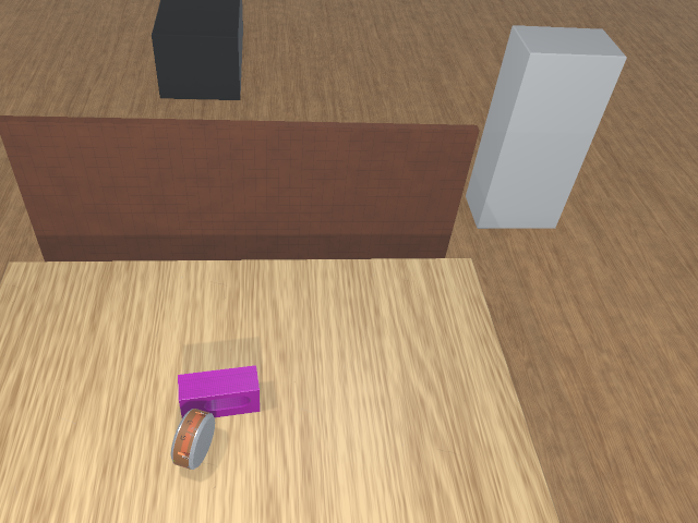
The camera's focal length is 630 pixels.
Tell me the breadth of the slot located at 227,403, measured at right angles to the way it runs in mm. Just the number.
32
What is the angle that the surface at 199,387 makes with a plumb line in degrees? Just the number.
90
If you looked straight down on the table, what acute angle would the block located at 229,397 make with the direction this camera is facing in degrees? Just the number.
73
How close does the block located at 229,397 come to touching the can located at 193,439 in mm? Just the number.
13
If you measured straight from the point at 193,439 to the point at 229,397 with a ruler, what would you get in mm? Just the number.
102
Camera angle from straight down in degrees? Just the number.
46
